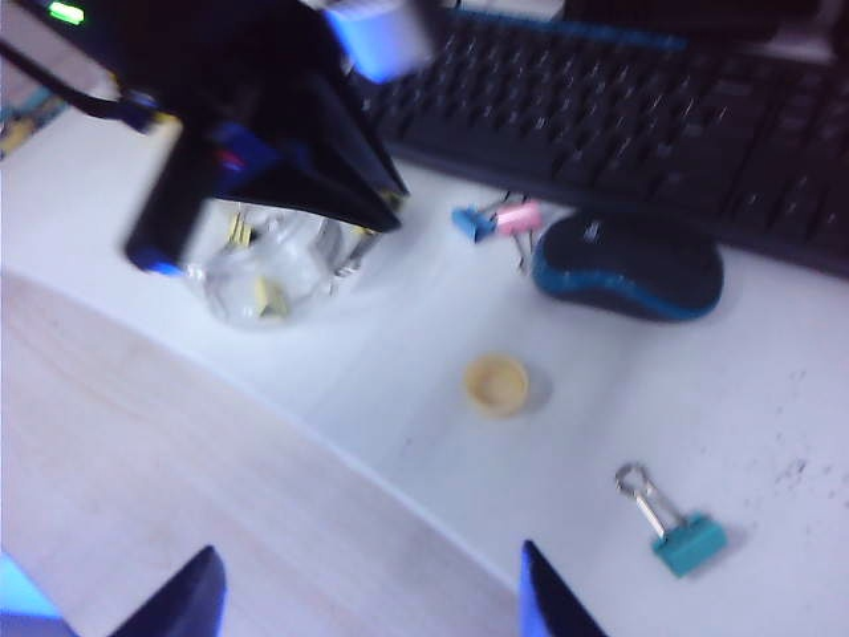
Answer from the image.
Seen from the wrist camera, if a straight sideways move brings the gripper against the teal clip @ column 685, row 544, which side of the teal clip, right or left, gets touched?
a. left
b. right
a

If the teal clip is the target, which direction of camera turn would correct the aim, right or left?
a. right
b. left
a

